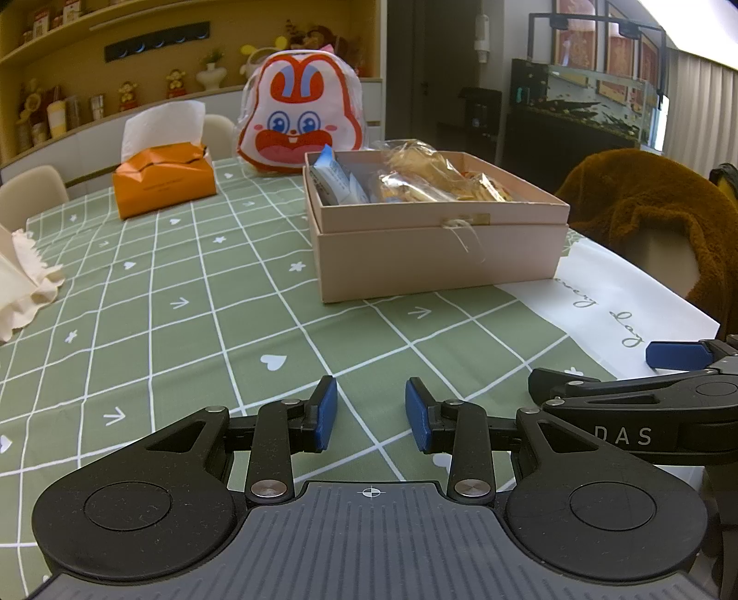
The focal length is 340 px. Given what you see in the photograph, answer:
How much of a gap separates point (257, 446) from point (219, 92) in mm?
1381

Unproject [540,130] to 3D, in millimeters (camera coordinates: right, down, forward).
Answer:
(1065, -1079, 1758)

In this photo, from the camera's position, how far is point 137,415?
0.151m

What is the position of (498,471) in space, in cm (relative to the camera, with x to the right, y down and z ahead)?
(5.6, 7.3, 13.1)

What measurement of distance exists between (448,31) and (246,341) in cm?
290.6

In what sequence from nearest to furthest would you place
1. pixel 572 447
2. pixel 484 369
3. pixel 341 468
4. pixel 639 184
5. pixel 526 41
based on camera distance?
pixel 572 447, pixel 341 468, pixel 484 369, pixel 639 184, pixel 526 41

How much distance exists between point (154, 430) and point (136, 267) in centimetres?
21.0

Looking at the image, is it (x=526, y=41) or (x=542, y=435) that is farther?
(x=526, y=41)

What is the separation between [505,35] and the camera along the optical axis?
1.647m

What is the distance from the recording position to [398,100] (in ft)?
8.958

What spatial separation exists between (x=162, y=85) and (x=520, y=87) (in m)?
2.055

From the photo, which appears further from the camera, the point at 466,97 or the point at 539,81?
the point at 466,97

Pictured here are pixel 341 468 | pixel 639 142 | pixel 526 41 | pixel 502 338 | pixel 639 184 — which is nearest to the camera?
pixel 341 468

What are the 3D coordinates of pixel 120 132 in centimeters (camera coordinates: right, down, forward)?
(-92.5, -64.2, 91.8)

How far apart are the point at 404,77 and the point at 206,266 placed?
3.126 metres

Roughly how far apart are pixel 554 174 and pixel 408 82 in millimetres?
1680

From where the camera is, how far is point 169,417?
15.2cm

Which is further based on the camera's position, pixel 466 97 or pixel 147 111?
pixel 466 97

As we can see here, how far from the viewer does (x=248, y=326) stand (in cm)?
21.7

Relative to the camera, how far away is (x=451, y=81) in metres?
2.239

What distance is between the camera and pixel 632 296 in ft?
0.819

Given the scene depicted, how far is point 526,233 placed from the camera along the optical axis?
9.51 inches

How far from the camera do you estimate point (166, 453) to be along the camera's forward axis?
0.064 metres
